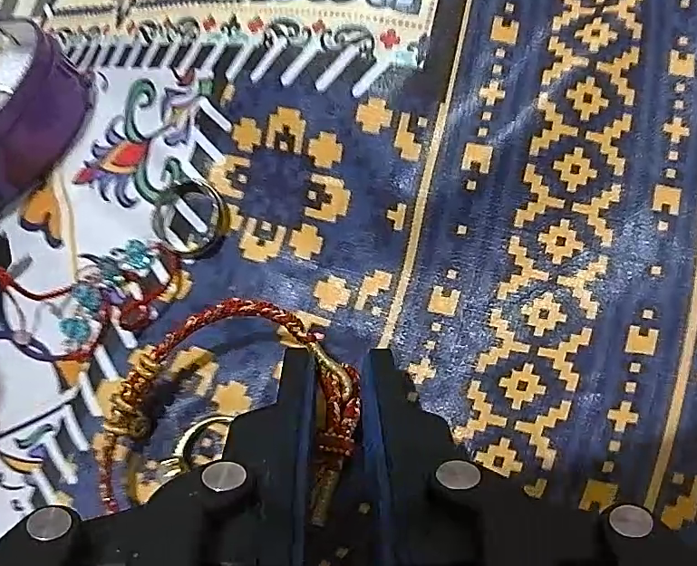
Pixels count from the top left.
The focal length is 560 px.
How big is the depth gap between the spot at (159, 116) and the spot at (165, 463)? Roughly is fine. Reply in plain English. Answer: Depth difference is 4 cm.
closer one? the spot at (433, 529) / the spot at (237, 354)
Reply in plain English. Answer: The spot at (433, 529) is closer.
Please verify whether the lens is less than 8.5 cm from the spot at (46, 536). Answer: yes
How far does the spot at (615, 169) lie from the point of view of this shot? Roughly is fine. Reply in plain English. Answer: Estimated at 12 cm.
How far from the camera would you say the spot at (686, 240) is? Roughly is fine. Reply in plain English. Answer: Estimated at 11 cm.
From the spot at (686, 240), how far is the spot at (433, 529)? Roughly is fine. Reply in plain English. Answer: About 9 cm apart.
